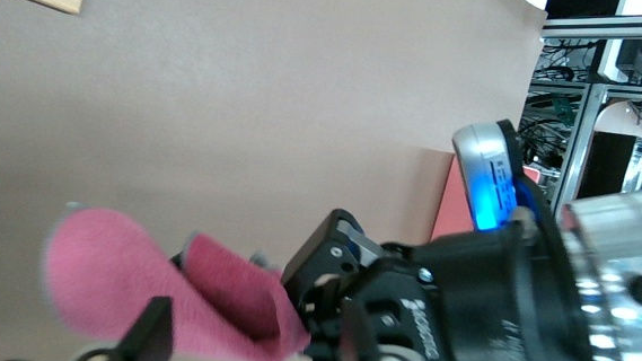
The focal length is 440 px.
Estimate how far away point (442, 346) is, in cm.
20.1
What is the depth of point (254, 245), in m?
0.679
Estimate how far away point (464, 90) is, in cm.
96.4
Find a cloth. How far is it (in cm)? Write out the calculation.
Pixel: (146, 266)
Opposite edges: (43, 257), (303, 327)
Size in the image = √((303 - 43)² + (327 - 257)²) = 269 px
True size ≈ 12.1 cm
Depth = focal length × true size / size in the image = 440 × 12.1 / 269 = 19.8 cm
